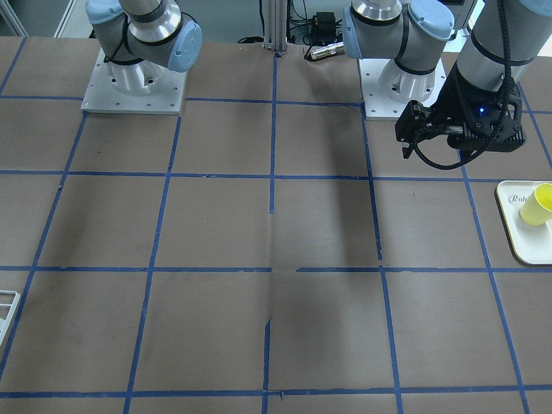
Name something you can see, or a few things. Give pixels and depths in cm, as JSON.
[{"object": "yellow cup", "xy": [548, 200], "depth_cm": 92.2}, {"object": "black braided cable", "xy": [508, 64], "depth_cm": 42.8}, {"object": "cream plastic tray", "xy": [541, 244], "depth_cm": 91.0}]
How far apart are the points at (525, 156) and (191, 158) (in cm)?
85.0
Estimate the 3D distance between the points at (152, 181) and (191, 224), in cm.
15.2
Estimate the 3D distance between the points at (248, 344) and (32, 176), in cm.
64.9
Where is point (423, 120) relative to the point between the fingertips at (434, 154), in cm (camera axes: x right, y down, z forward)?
-4.3, -3.4, -8.5
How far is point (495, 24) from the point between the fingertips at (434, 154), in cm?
24.5
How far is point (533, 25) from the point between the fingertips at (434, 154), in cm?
26.0
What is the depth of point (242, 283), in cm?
83.4
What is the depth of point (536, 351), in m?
0.80
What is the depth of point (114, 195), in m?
0.93
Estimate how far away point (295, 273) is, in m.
0.85
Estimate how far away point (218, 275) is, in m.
0.84
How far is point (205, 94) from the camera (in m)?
1.10
